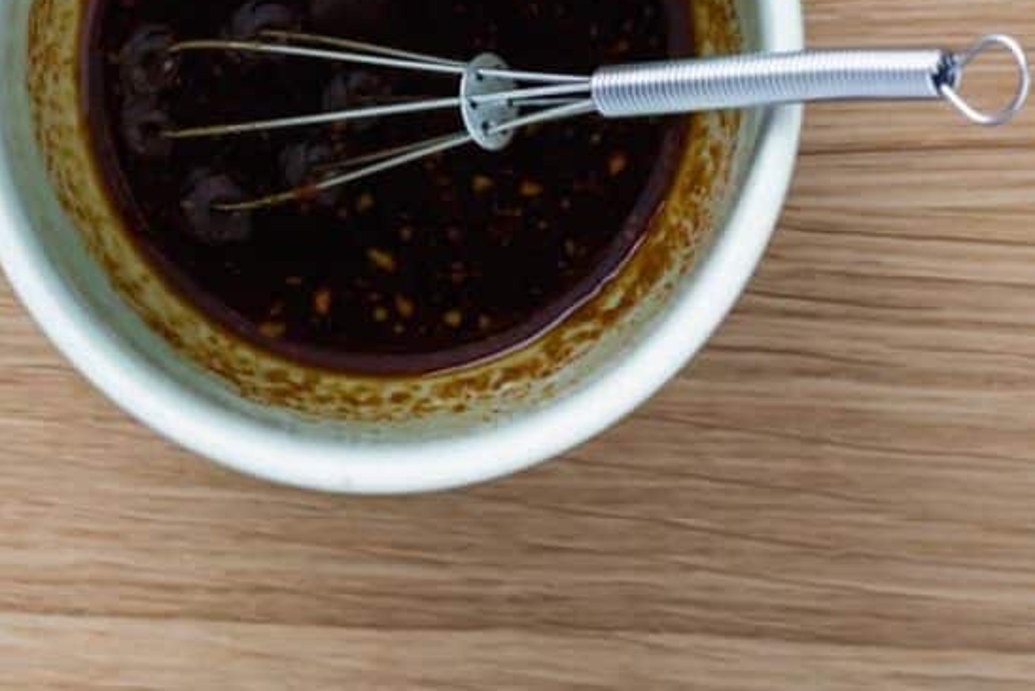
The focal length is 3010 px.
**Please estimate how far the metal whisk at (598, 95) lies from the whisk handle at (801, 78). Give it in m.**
0.046m

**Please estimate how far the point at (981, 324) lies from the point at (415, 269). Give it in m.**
0.123m

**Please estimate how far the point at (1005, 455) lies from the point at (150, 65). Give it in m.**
0.194m

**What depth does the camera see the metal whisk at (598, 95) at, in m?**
0.513m

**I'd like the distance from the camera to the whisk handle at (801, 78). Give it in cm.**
47.9cm

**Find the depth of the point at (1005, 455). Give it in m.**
0.616m

